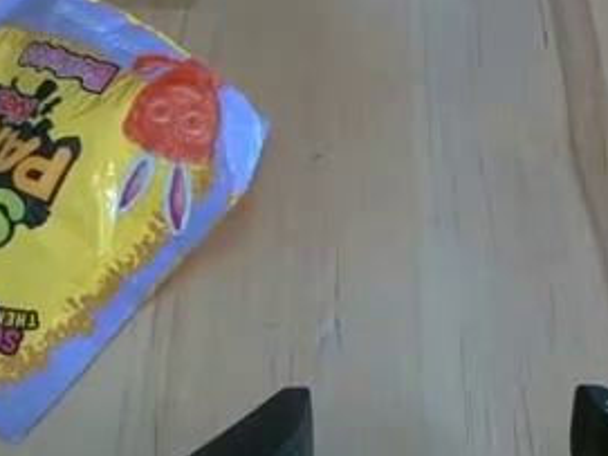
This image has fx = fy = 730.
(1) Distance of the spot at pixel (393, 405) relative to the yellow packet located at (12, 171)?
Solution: 7.8 centimetres
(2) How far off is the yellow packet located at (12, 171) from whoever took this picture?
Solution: 13.5 centimetres
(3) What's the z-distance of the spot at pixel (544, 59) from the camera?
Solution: 16.5 centimetres
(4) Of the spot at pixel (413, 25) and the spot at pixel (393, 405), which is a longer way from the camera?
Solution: The spot at pixel (413, 25)
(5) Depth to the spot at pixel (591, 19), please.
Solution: 17.1 centimetres
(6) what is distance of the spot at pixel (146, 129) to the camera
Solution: 13.5 centimetres
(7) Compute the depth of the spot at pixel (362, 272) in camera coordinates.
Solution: 13.7 centimetres
